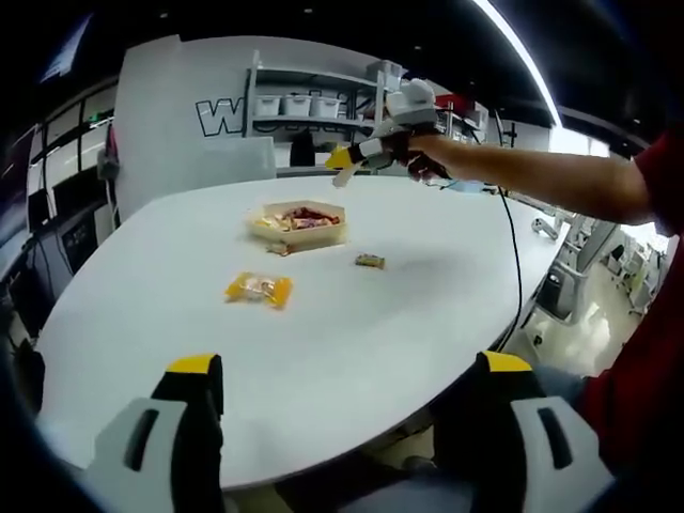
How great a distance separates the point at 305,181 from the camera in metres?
1.066

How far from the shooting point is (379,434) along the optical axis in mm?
120

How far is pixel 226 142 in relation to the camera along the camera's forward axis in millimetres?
981

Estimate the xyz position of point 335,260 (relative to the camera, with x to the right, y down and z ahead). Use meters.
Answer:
(-0.017, 0.004, 0.342)

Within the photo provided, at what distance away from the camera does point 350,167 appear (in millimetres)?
321

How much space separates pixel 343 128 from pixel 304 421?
3.139 metres

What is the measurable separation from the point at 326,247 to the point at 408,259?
0.139 metres

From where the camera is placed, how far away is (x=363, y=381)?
16.2 cm

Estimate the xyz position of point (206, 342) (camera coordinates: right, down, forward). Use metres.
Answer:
(-0.135, 0.082, 0.177)

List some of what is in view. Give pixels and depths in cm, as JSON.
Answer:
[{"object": "large white table", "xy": [353, 310], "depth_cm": 24.2}, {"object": "white wall", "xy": [181, 119], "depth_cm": 161.0}]

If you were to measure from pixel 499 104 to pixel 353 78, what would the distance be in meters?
3.865

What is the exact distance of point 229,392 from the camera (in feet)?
0.445

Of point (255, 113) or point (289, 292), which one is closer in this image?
point (289, 292)

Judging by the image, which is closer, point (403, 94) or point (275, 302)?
point (275, 302)

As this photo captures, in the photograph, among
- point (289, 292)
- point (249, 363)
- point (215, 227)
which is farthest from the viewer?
point (215, 227)

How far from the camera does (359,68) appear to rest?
2394 mm

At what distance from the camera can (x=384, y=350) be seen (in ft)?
0.634

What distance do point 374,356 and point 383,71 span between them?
3080 mm
